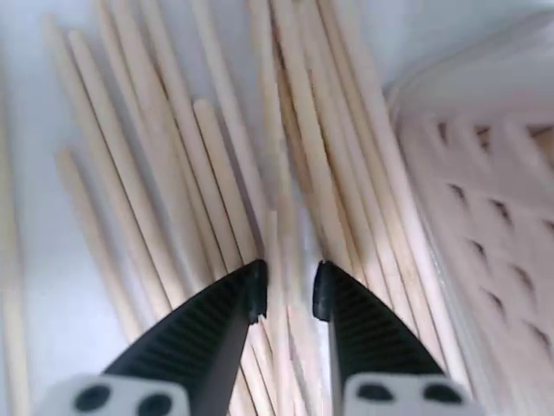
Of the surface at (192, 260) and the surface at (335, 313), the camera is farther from the surface at (192, 260).
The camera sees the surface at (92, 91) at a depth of 11.1cm.
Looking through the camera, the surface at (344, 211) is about 12.5cm away.
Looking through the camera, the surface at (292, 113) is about 11.6cm away.
